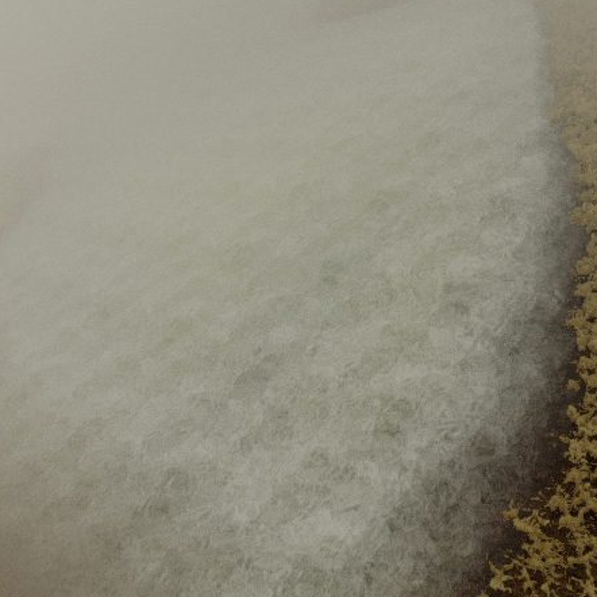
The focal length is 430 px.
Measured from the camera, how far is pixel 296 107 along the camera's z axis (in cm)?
3326

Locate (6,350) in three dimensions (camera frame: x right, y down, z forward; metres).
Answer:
(-15.04, 2.68, 21.29)

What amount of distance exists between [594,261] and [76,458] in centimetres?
1855

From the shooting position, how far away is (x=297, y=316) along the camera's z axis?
16.9 m

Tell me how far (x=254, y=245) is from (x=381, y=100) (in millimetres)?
14825

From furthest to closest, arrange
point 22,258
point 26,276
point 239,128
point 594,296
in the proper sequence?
point 239,128, point 22,258, point 26,276, point 594,296

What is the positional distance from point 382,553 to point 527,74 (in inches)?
996

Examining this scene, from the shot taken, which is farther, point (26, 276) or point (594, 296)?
point (26, 276)

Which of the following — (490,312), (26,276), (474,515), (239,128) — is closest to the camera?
(474,515)

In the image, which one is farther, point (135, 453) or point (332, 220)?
point (332, 220)

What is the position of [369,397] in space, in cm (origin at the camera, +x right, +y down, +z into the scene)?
(215, 310, 1345)

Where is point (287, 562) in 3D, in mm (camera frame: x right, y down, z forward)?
(-326, 6672, 10704)

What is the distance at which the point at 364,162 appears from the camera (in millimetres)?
23996

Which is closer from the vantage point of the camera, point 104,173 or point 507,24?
point 507,24

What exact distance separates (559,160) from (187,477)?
1880cm

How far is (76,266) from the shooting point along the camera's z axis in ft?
84.1

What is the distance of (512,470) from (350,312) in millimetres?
7444

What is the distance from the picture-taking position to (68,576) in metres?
11.9

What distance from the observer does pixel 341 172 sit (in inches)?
948

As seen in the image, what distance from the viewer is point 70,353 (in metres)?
19.6

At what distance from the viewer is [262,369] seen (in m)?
15.5
